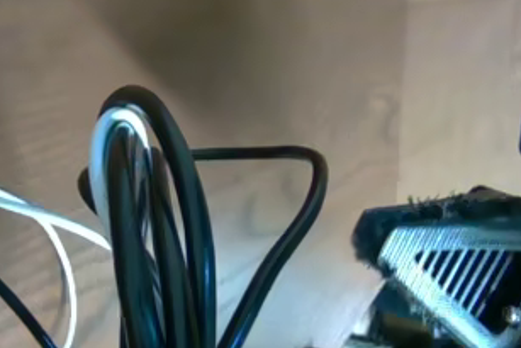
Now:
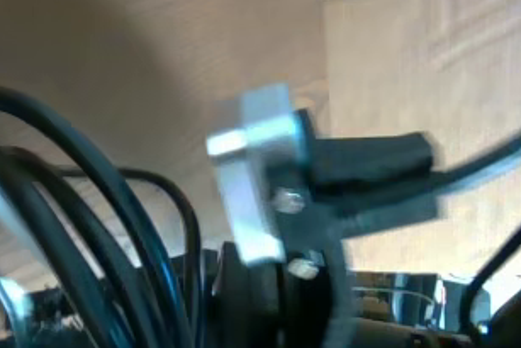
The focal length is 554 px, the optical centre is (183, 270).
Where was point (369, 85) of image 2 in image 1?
[445, 93]
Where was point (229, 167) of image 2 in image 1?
moved
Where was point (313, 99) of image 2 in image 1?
[387, 102]
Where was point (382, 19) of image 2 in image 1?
[467, 26]
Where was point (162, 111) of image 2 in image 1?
[247, 98]
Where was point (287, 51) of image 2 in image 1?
[368, 51]
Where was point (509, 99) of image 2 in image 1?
out of view
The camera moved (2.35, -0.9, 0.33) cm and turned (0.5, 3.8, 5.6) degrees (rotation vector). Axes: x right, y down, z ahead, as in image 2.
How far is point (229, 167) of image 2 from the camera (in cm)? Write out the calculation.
In image 1: it moved, so can't triangulate
Depth by eye ≈ 12.6 cm
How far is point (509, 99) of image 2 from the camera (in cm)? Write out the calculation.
In image 1: out of view, so can't triangulate
Depth by eye ≈ 70.8 cm
